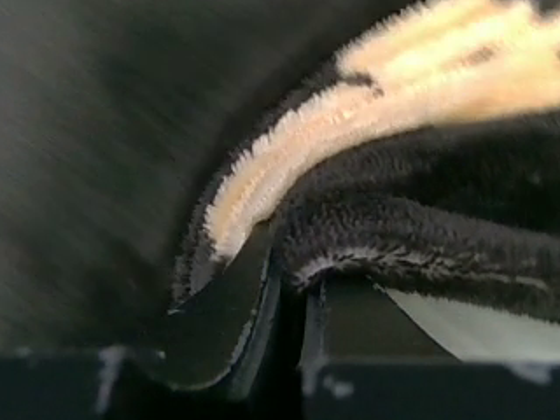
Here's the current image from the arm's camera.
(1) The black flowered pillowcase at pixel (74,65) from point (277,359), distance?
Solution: Approximately 128 mm.
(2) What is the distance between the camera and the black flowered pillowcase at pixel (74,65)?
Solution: Approximately 182 mm.
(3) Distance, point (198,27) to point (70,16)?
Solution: Approximately 35 mm.
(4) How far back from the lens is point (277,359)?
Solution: Approximately 80 mm.
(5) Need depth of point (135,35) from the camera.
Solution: Approximately 179 mm.
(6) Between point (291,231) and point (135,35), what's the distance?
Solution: Approximately 80 mm.
